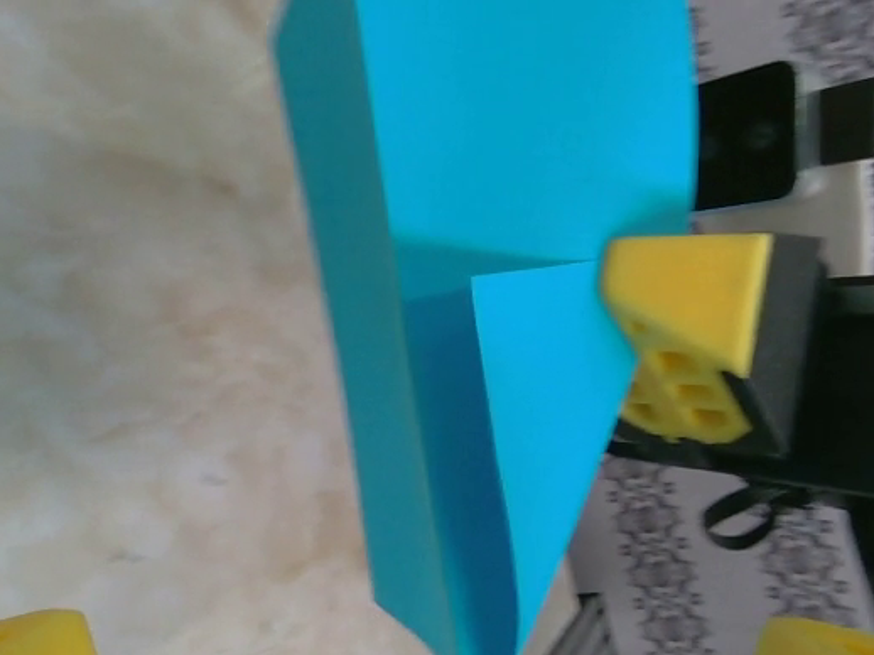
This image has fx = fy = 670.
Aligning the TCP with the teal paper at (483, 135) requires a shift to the right.
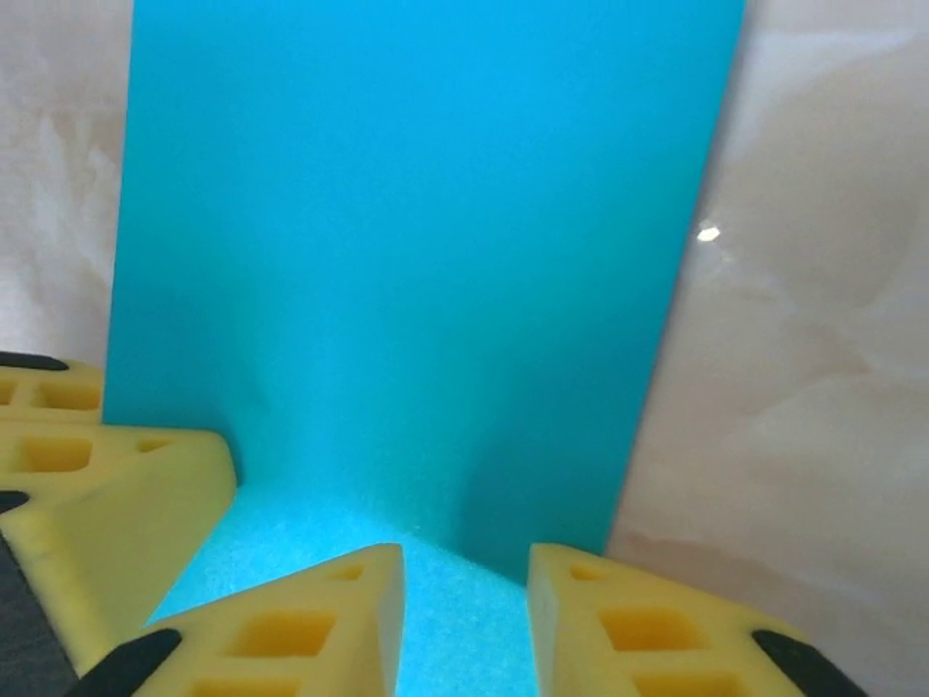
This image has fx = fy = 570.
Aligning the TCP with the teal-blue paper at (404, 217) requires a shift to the left.
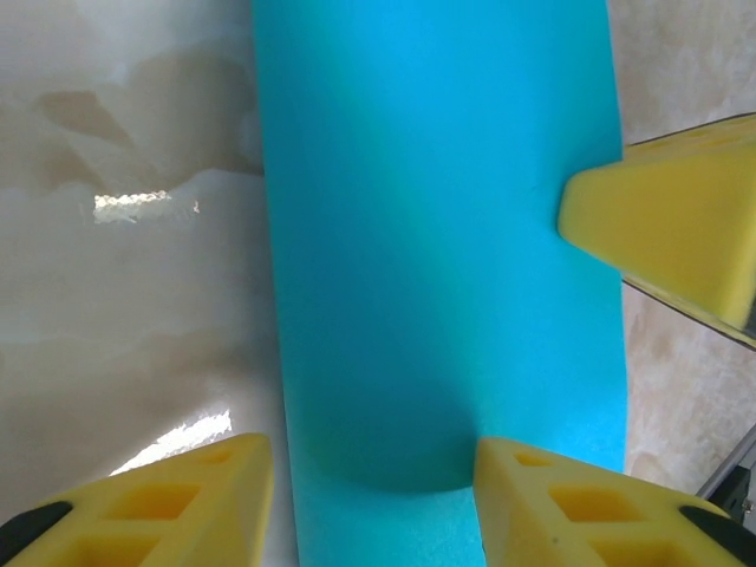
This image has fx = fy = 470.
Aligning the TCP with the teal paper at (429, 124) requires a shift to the right.
